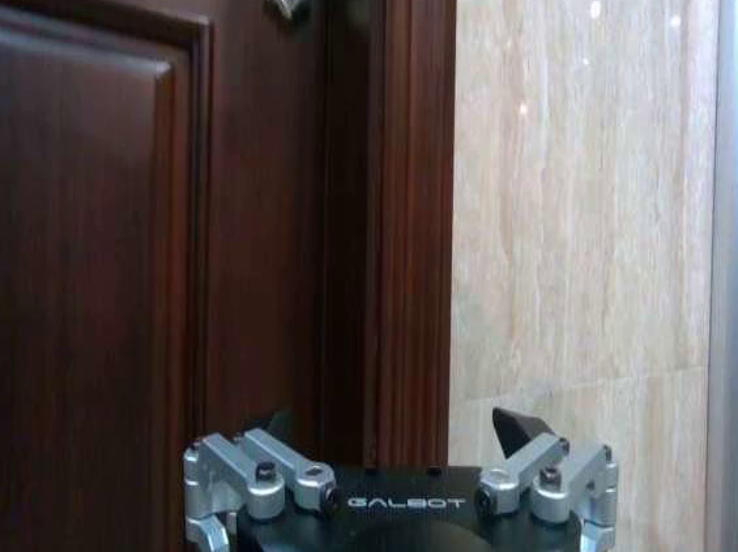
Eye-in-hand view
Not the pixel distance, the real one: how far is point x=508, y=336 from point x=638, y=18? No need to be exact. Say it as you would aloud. three hundred sixty-six millimetres
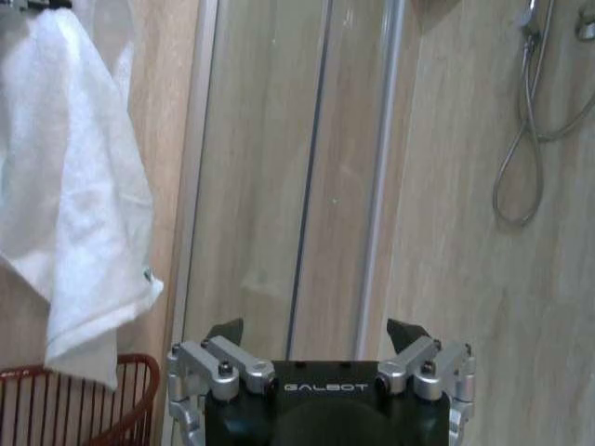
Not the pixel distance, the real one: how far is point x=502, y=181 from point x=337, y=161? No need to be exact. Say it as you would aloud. eight hundred forty-four millimetres
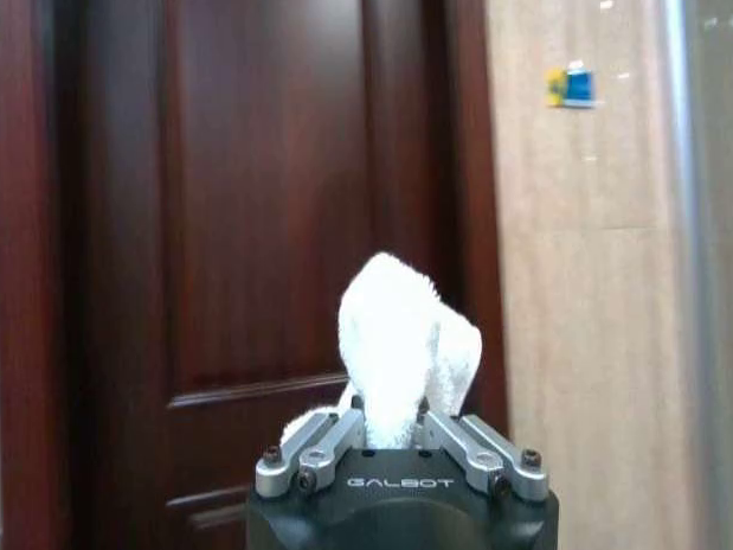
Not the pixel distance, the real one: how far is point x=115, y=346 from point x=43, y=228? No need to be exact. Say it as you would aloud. one hundred ninety-nine millimetres
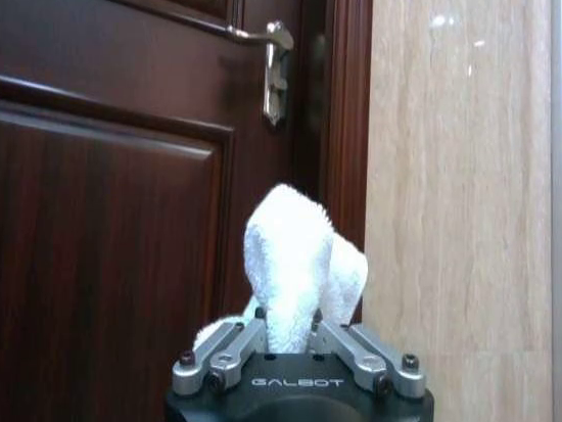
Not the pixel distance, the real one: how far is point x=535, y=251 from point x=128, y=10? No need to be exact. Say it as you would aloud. eight hundred sixty-eight millimetres
